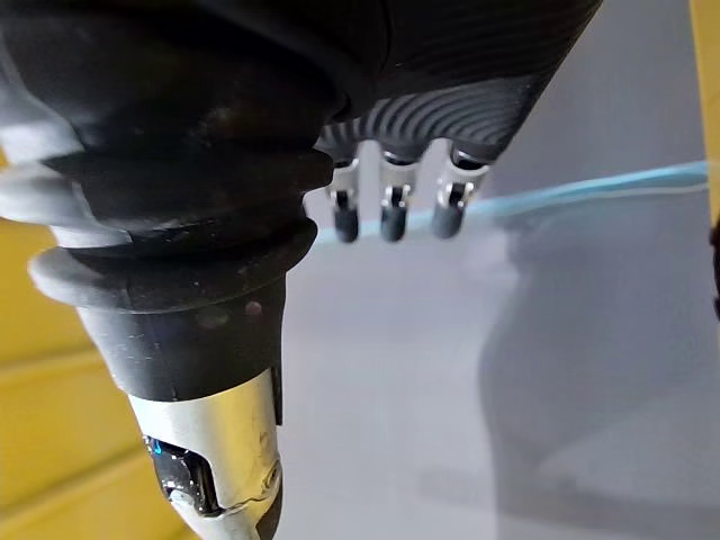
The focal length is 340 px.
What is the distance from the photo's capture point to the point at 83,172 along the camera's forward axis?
0.116m

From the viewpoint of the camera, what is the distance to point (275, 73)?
12.2 centimetres

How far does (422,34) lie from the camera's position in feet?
0.412

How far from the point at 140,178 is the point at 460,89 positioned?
13.9 cm

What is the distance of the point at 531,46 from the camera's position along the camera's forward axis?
134 mm

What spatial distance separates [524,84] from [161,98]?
0.149 meters

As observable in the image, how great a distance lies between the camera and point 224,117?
12.1 cm

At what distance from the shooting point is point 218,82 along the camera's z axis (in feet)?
0.368

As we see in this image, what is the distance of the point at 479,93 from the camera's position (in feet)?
0.515

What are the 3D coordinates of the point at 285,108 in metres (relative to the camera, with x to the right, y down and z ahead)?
(-0.026, -0.069, 0.133)

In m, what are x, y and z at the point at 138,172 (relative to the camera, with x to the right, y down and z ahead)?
(-0.075, -0.039, 0.119)

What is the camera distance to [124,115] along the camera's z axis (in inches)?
4.10

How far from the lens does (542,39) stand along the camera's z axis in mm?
132

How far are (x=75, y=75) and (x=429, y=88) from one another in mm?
131

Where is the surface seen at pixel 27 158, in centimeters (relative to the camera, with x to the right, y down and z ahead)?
(-11.1, -4.3, 11.4)

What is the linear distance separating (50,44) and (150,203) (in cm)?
4.9
